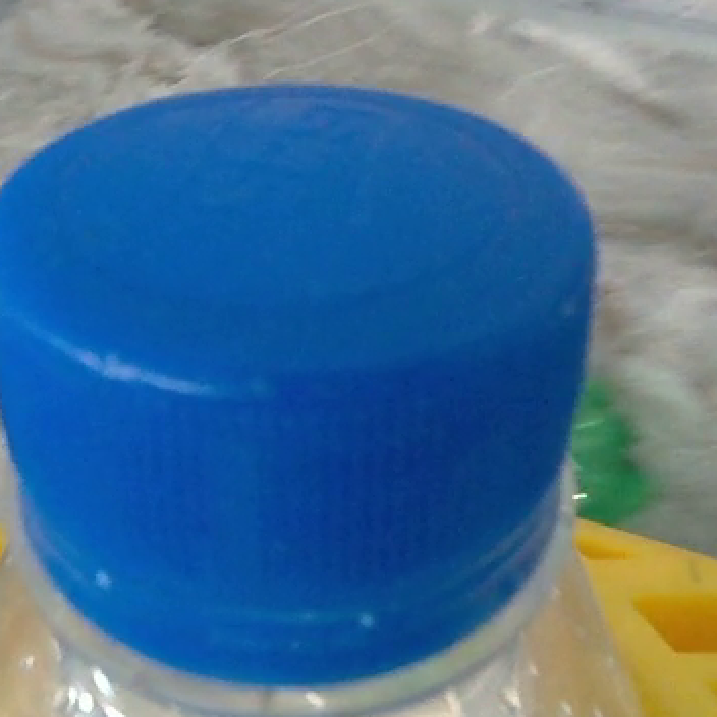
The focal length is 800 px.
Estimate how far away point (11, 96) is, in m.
0.623
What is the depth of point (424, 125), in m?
0.071
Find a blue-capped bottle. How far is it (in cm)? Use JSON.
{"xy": [290, 310], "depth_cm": 5.2}
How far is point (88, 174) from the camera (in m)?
0.065
